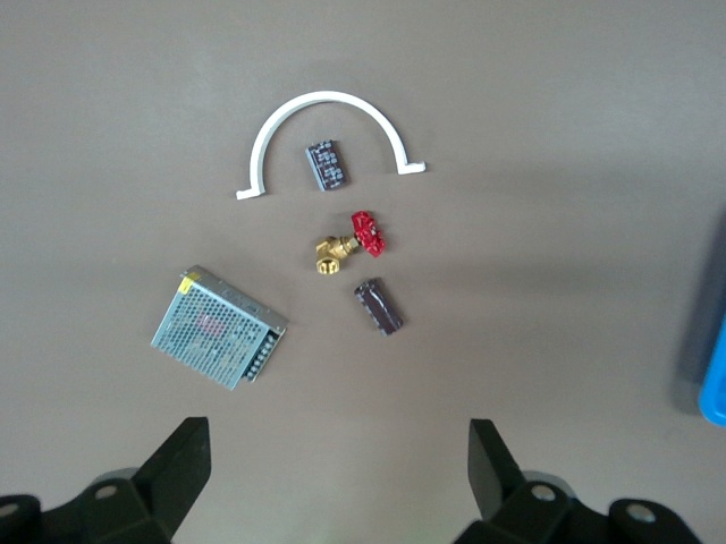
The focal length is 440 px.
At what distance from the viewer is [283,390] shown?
0.56 meters

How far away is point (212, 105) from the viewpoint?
463 mm

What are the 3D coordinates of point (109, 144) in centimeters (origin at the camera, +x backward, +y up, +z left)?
(-48.2, 14.7, 28.4)

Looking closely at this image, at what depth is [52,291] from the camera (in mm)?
540

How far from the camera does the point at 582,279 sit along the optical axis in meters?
0.49

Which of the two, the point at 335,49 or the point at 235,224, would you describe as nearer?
the point at 335,49

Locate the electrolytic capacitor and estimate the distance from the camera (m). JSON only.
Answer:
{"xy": [377, 307], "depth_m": 0.491}

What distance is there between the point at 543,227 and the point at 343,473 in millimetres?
406

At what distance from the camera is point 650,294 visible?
0.49 meters

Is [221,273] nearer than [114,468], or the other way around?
[221,273]

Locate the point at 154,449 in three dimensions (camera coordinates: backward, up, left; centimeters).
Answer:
(-60.0, -23.8, 29.2)

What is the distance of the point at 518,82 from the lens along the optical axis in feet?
1.43

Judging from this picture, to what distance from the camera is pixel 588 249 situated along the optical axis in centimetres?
48.0

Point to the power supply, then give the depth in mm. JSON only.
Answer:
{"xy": [219, 326], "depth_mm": 498}

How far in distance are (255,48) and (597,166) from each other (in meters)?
0.37

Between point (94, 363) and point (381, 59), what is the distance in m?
0.51

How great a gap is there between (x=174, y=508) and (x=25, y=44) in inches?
21.48

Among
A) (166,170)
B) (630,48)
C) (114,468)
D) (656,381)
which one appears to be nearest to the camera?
(630,48)

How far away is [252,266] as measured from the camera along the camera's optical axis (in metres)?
0.51
